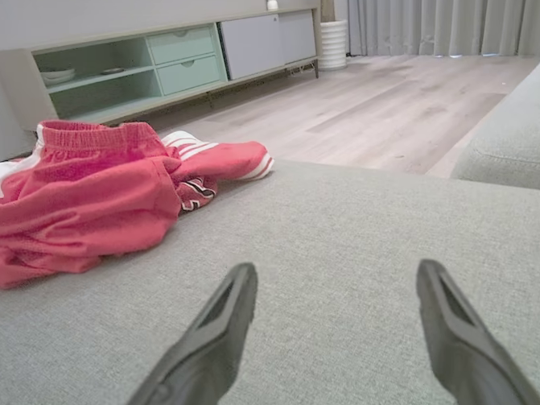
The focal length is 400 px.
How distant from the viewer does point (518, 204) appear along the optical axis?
1.064ft

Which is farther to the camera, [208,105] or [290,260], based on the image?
[208,105]

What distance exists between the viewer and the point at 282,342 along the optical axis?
22.7cm

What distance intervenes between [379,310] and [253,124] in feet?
6.906

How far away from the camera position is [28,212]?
1.101 feet

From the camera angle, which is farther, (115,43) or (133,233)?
(115,43)

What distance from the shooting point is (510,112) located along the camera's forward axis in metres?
0.653

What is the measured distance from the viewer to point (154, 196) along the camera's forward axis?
0.356 meters

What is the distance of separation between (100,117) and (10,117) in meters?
0.446

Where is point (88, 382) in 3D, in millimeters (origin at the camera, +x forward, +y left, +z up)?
(241, 107, -107)

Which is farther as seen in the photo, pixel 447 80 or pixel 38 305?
pixel 447 80

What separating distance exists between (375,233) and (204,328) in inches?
9.60

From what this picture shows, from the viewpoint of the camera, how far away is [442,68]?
121.83 inches

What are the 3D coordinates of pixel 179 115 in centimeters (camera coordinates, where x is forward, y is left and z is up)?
(266.4, 55.4, 53.9)

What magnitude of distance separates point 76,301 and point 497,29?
3.932m

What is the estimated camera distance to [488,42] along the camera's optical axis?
3337 mm

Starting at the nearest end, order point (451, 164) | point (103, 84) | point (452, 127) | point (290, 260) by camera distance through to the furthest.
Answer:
point (290, 260)
point (451, 164)
point (452, 127)
point (103, 84)

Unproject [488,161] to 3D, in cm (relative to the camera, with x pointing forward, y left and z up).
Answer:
(55.4, -32.1, 6.3)

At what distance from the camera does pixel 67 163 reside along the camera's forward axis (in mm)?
350

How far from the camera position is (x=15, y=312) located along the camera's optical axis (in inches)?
12.72

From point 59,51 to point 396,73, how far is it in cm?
222.1

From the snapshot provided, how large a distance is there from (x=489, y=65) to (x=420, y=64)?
1.993 feet

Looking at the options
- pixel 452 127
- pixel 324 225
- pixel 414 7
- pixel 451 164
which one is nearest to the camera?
pixel 324 225
